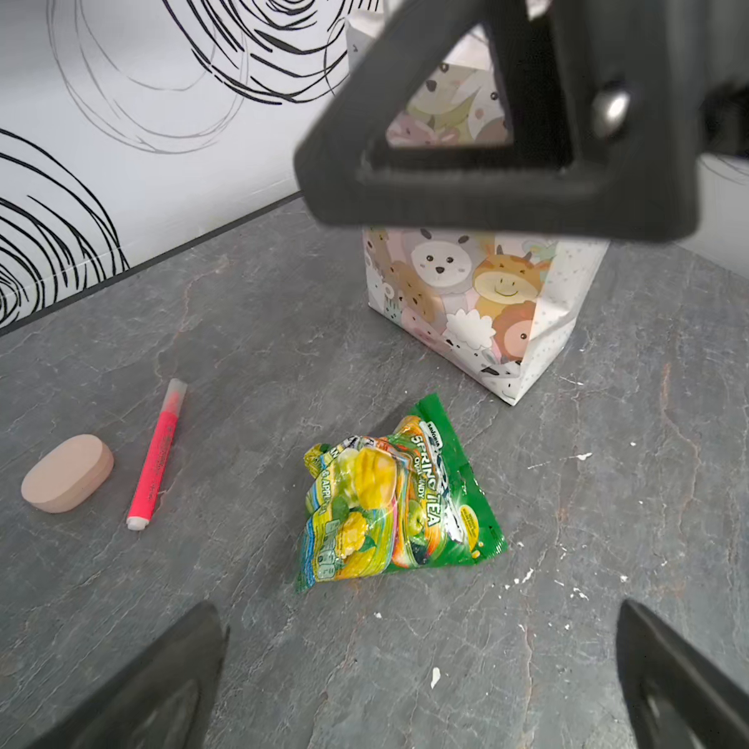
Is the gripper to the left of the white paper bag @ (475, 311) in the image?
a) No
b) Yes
b)
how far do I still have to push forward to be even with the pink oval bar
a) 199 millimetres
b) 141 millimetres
a)
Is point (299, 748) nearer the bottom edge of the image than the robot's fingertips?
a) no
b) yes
b)
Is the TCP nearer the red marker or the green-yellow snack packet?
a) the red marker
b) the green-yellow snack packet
b)
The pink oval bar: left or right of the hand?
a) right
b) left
b)
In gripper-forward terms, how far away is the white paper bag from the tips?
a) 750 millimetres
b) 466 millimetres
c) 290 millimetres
c)
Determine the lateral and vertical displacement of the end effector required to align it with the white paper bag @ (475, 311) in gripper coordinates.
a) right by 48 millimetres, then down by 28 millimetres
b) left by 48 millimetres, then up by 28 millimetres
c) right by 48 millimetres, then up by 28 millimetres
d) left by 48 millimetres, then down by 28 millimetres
a)
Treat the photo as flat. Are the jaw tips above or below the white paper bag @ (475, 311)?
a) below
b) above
a)
